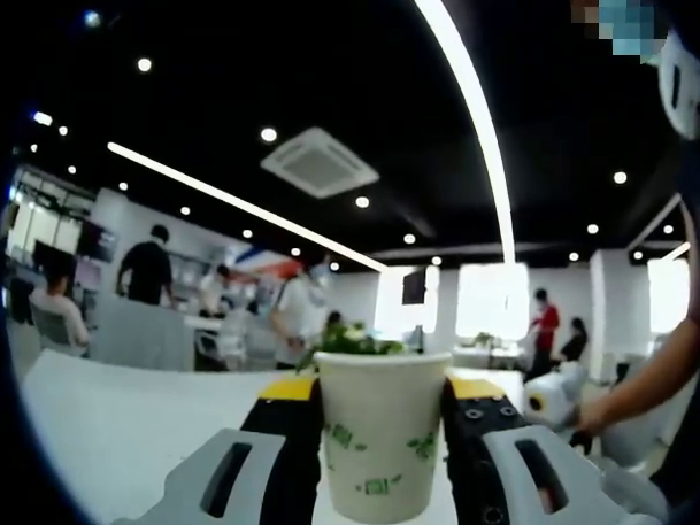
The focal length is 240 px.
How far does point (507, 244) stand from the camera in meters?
3.476

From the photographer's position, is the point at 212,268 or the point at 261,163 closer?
the point at 261,163

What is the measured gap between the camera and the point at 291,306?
59.54 inches

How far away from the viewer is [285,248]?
6.148m

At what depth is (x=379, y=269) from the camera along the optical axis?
656.4 centimetres

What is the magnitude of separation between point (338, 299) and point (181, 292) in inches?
180.43

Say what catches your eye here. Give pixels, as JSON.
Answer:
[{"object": "white desk", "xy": [121, 423]}]

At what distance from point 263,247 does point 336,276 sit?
2.680 m

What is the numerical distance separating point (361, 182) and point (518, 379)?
7.433ft

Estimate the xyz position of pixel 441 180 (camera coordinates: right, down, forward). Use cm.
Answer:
(107.9, -99.1, 268.0)

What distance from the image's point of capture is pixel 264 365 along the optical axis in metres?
1.932

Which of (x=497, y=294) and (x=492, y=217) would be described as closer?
(x=492, y=217)

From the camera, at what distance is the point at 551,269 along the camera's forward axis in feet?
13.190

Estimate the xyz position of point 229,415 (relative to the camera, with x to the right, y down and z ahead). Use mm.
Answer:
(-364, 430, 545)

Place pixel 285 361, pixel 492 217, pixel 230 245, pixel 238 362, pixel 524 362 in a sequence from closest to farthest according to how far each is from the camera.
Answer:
1. pixel 285 361
2. pixel 238 362
3. pixel 524 362
4. pixel 492 217
5. pixel 230 245

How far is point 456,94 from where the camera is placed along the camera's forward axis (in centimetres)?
147.0

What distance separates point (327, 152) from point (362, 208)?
179.7 centimetres

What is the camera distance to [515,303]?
14.284ft
